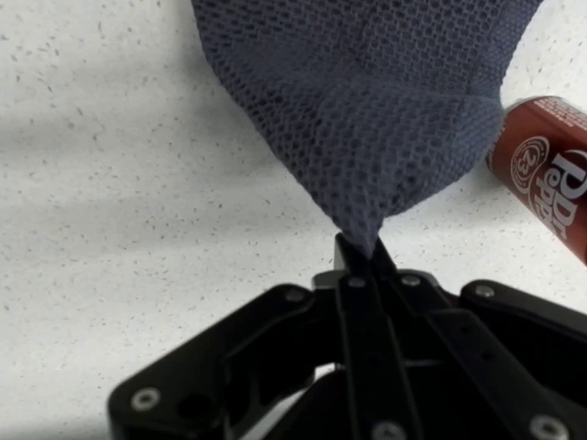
Would you say pixel (106, 230) sits under 14cm away from the camera? (yes/no)
no
does pixel (196, 200) exceed 20cm in distance from the camera
(yes/no)
yes
Which is the more distant of pixel (356, 199) and pixel (362, 35)?
pixel (362, 35)
How far off is pixel (413, 189) from pixel (106, 230) in centimetres? Just the number.
19.7
Estimate the camera's range to pixel (413, 189). Measure in centimetres. Just the number.
16.4
Tell me how far into the scene pixel (203, 133) sits, measured from the camera. Measure in centimetres. Just the number.
24.8
What's the camera depth reading for pixel (71, 183) in centimetres? Just the number.
25.4
